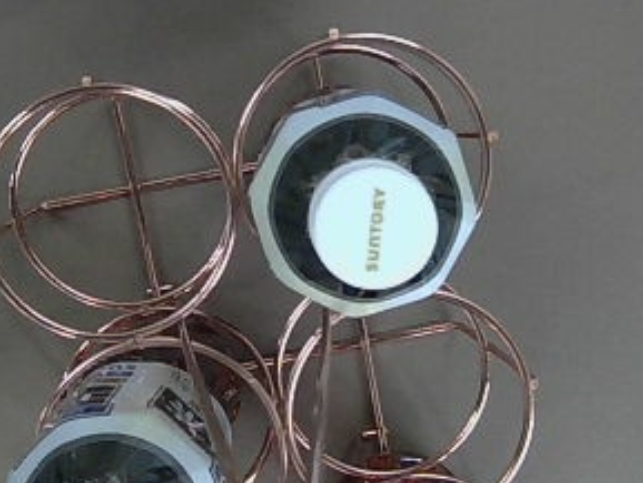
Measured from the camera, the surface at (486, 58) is 18.3 inches away.
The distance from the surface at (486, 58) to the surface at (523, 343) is 5.2 inches.
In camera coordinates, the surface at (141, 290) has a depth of 18.1 inches.
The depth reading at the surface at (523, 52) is 18.3 inches.
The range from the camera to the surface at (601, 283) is 18.9 inches.
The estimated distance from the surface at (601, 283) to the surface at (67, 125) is 9.9 inches.
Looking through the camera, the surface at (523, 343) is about 18.9 inches away.
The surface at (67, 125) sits 17.7 inches from the camera.
